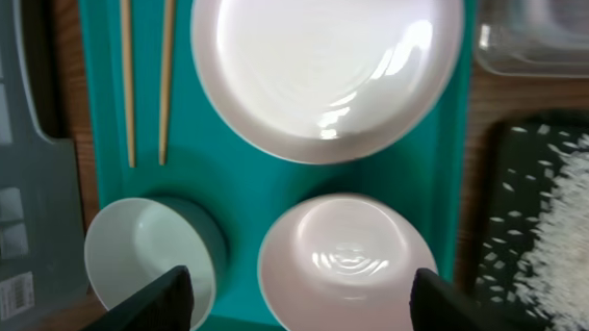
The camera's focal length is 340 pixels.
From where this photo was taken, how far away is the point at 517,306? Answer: 0.247 metres
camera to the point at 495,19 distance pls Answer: 0.212 metres
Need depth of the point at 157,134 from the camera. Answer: 0.299 metres
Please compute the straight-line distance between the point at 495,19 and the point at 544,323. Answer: 0.219 metres
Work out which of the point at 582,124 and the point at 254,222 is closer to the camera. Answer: the point at 582,124
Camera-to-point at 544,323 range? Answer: 0.244 metres
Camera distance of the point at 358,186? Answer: 0.261 metres
